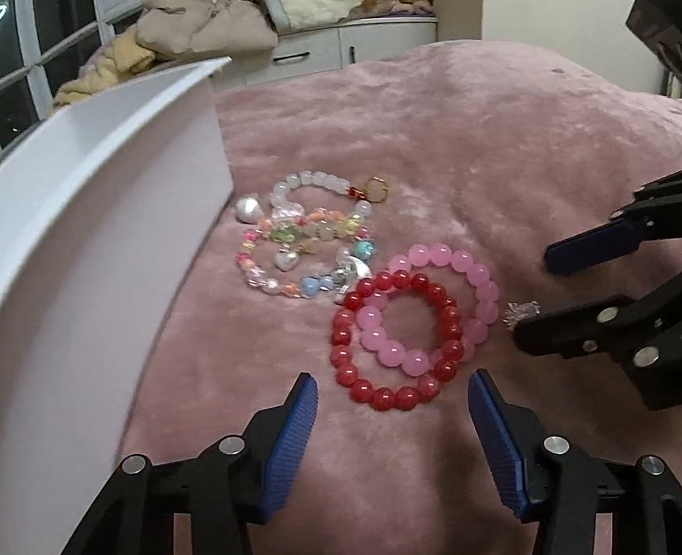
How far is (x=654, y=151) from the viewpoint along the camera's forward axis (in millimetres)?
168

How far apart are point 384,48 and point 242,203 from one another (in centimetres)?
119.4

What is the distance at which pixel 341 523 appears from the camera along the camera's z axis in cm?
9.8

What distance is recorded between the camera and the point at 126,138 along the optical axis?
0.113m

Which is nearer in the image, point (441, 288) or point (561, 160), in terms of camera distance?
point (441, 288)

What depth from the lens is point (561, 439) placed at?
0.066m

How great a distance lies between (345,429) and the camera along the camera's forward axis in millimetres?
127

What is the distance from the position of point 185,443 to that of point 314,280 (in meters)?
0.104

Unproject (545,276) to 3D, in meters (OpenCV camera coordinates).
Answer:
(0.108, -0.001, 0.162)

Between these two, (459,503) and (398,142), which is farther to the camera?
(398,142)

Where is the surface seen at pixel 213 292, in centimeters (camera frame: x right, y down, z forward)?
(-7.1, 0.7, 18.2)

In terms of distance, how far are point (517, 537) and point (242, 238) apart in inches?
8.28

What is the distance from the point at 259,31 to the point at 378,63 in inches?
33.98

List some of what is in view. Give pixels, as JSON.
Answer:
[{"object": "white bin", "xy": [63, 252]}, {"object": "white bead bracelet", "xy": [307, 181]}, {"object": "pink bead bracelet", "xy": [475, 281]}, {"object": "multicolour bead bracelet", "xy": [295, 263]}, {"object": "red bead bracelet", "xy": [348, 370]}, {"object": "small silver brooch", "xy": [521, 310]}]

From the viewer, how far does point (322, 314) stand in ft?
0.558

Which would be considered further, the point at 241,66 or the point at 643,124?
the point at 241,66

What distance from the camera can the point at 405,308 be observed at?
6.69 inches

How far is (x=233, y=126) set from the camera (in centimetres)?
29.6
